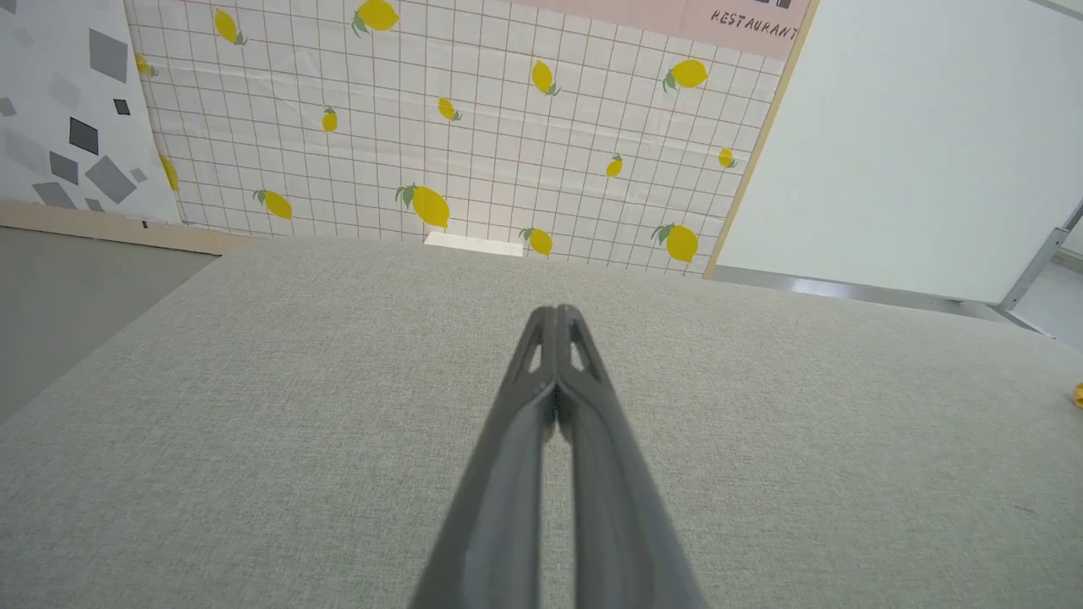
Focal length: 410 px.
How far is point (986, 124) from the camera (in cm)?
100.0
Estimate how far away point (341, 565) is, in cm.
17.9
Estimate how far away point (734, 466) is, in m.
0.245
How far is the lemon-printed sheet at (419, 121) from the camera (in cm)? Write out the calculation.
True span ~ 125.3 cm
Edges: (147, 96), (750, 153)
Span in the image = sqrt((750 - 147)**2 + (153 - 96)**2) = 606 px
Distance from the camera = focal length * true span / span in the image = 410 * 125.3 / 606 = 84.8 cm
